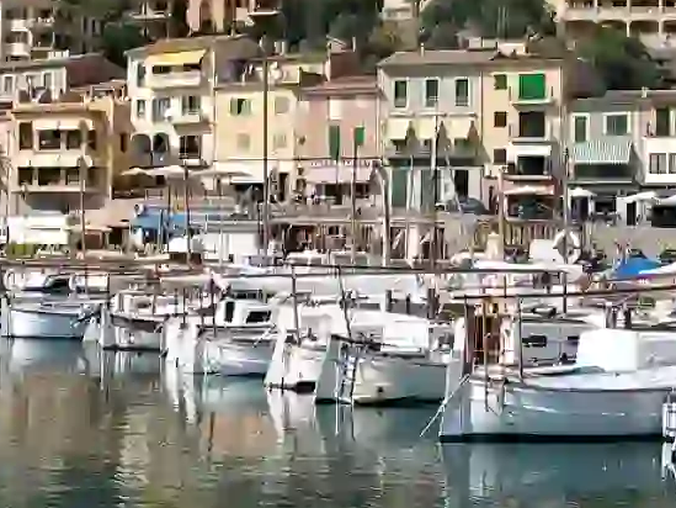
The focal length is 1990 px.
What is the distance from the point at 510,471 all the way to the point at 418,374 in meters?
8.16

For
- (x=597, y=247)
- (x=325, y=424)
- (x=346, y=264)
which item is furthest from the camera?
(x=597, y=247)

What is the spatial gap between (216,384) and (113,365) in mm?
6110

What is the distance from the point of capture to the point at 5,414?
4085 cm

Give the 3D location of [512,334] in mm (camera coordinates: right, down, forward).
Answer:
(3429, 1581, 39090)

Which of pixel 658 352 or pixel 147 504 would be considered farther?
pixel 658 352

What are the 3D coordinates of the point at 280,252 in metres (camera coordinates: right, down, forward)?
(-2.09, -0.07, 71.75)

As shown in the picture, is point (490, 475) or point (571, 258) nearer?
point (490, 475)

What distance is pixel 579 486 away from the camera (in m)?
31.4

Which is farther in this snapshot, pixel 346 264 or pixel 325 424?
pixel 346 264

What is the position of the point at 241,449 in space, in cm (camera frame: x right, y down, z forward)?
(-171, 347, 3544)

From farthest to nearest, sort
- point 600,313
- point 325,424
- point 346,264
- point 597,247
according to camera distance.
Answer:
point 597,247, point 346,264, point 600,313, point 325,424

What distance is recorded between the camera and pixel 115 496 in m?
30.4

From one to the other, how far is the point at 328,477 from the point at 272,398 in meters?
10.5

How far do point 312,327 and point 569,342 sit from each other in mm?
6284

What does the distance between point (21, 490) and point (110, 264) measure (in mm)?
32630

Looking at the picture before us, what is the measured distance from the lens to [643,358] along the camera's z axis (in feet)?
126

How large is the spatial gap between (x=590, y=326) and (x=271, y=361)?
23.5ft

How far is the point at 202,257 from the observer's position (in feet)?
240

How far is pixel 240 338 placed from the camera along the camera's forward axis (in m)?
47.6

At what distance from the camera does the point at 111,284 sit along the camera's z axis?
67577mm

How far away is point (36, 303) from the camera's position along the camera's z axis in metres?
60.4

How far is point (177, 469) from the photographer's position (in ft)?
109
